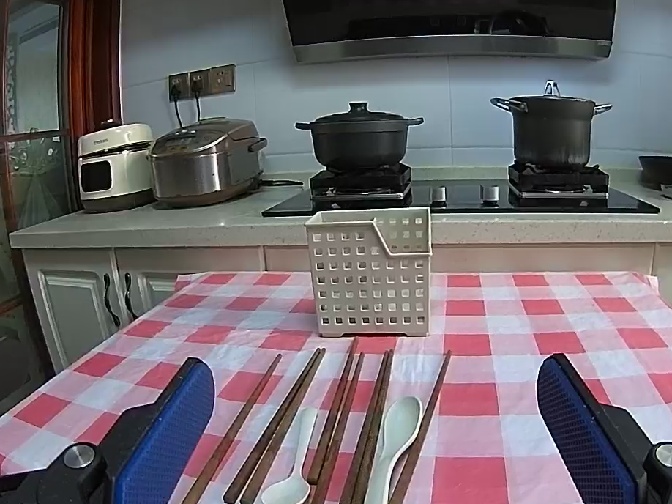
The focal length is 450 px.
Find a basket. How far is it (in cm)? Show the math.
Location: (367, 256)
Opposite edges: (312, 274), (430, 271)
Span in pixels = sqrt((430 - 312)^2 + (274 - 271)^2) = 118 px
True span ≈ 14.2 cm
Depth = focal length * true span / span in pixels = 450 * 14.2 / 118 = 54.2 cm
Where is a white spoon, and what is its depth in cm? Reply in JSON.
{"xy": [400, 425], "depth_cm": 37.0}
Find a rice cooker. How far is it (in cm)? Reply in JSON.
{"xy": [111, 157], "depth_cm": 108.2}
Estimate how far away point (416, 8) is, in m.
1.079
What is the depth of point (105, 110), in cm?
138.7
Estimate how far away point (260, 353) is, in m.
0.527
